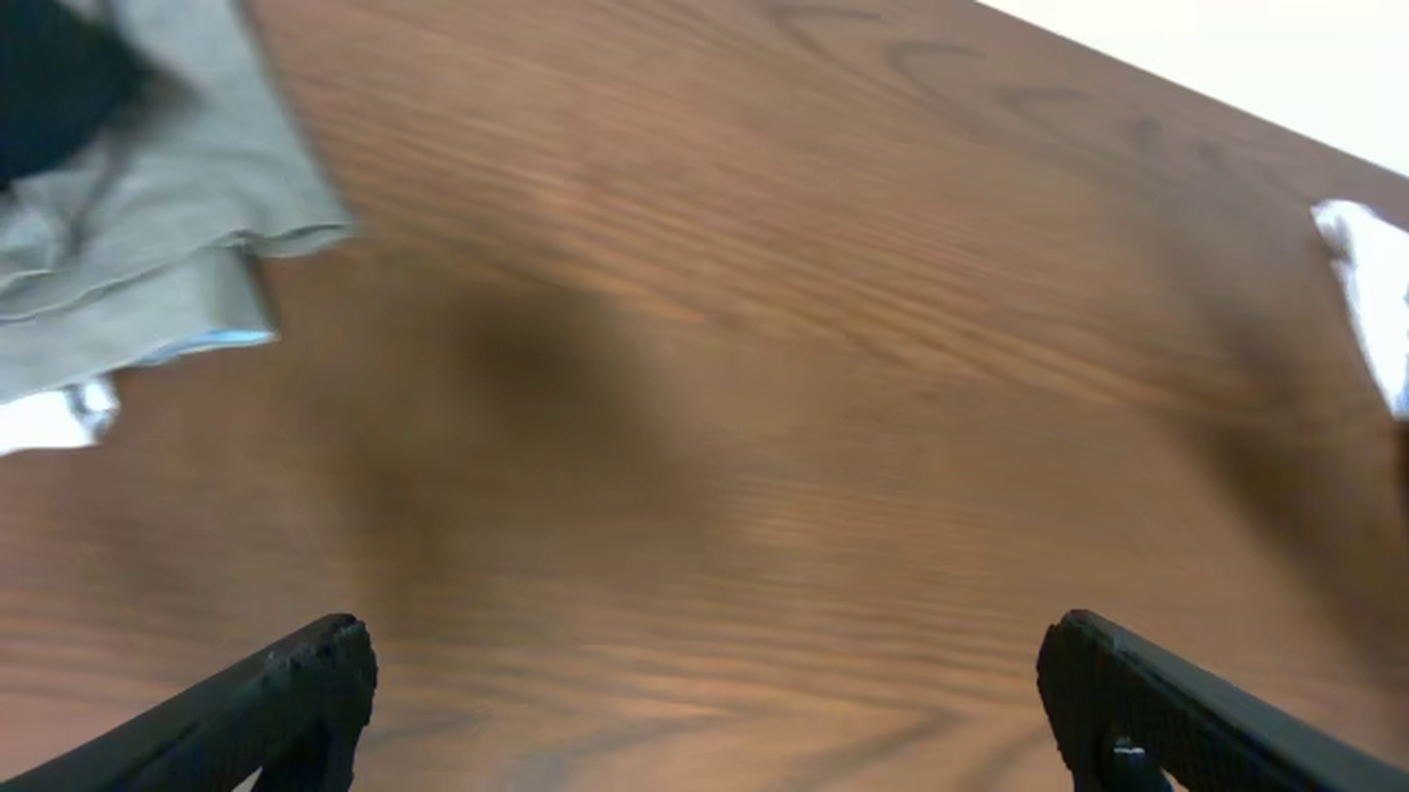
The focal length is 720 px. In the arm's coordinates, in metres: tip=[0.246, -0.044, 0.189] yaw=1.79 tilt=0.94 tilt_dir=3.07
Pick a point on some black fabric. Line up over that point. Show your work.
Black fabric: pixel (71, 73)
Spot straight below the gripper: (503, 695)
Gap right in the image ≈ -0.164 m
Gap up in the image ≈ 0.174 m
Image right, in the arm's axes = (cos(yaw), sin(yaw)) = (cos(1.79), sin(1.79)) = (-0.217, 0.976)
Image up, in the arm's axes = (-sin(yaw), cos(yaw)) = (-0.976, -0.217)
Move = gap right * image right + gap up * image up = -0.164 * (-0.217, 0.976) + 0.174 * (-0.976, -0.217) = (-0.134, -0.198) m
Target = tip + move = (0.246, -0.044) + (-0.134, -0.198) = (0.112, -0.242) m
Distance to move = sqrt((-0.134)^2 + (-0.198)^2) = 0.239 m
Lined up already (within 0.02 m)? 0.239 >= 0.02, so no
